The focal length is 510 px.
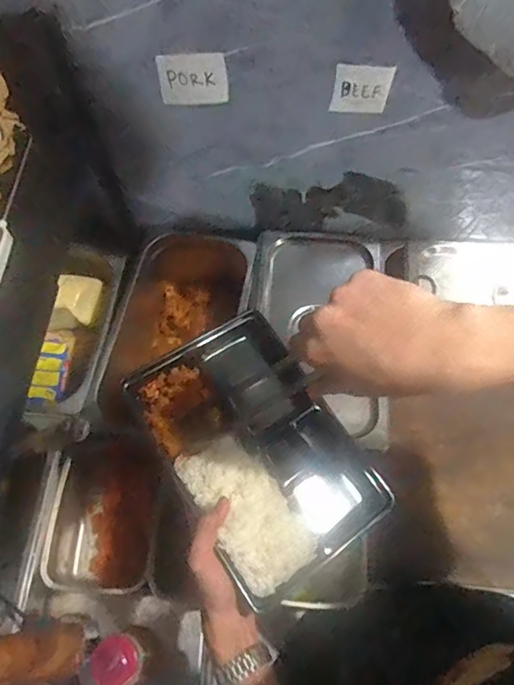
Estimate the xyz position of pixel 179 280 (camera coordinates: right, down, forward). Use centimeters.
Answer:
(-12.5, -10.1, 82.5)

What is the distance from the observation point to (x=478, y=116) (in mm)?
563

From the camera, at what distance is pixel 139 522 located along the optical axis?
27.35 inches

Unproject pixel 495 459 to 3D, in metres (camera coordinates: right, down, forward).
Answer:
(0.337, 0.164, 0.722)

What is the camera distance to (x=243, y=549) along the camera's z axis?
1.623 feet

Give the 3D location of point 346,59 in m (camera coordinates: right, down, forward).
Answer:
(0.091, -0.288, 0.521)

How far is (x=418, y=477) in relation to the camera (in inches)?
27.38

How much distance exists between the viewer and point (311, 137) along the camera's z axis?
610 mm

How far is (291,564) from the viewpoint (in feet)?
1.667

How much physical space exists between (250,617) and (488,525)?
367 mm

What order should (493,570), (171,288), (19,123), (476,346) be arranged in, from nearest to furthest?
(476,346) < (19,123) < (493,570) < (171,288)

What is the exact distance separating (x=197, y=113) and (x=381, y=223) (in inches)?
11.91

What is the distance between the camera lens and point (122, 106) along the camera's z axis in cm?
58.2

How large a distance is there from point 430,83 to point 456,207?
0.663 feet

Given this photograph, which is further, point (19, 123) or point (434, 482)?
point (434, 482)

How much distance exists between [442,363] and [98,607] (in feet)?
1.897

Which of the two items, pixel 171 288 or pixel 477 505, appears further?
pixel 171 288

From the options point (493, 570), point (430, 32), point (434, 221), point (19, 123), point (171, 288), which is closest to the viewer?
point (430, 32)

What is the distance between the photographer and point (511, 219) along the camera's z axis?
27.64 inches

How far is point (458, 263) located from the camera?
2.409 ft

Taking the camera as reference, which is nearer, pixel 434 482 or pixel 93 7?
pixel 93 7

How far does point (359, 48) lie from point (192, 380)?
38.1cm

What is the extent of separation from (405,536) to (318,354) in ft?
1.346
